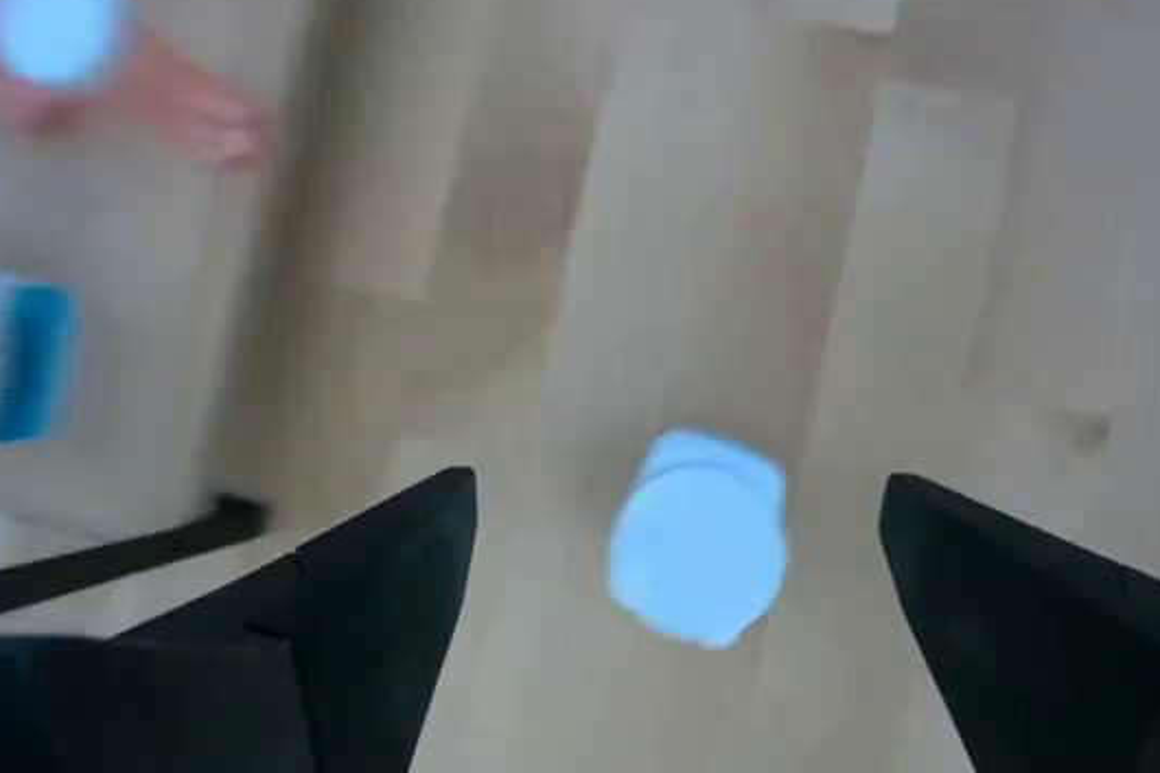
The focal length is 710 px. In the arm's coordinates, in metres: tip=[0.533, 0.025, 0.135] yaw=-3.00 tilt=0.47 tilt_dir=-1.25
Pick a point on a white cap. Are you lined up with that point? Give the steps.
White cap: pixel (701, 539)
Going straight down, the gripper lands at: (683, 497)
Error right in the picture ≈ 0.004 m
Error up in the picture ≈ -0.010 m
Picture right, in the arm's axes = (cos(yaw), sin(yaw)) = (cos(-3.00), sin(-3.00)) = (-0.990, -0.141)
Picture up, in the arm's axes = (-sin(yaw), cos(yaw)) = (0.141, -0.990)
Move = error right · picture right + error up · picture up = 0.004 · (-0.990, -0.141) + (-0.010) · (0.141, -0.990) = (-0.005, 0.009) m
Goal = tip + move = (0.533, 0.025) + (-0.005, 0.009) = (0.528, 0.034) m
Length of the move = √((-0.005)² + 0.009²) = 0.010 m
Lined up (within 0.02 m)? 0.010 < 0.02, so yes
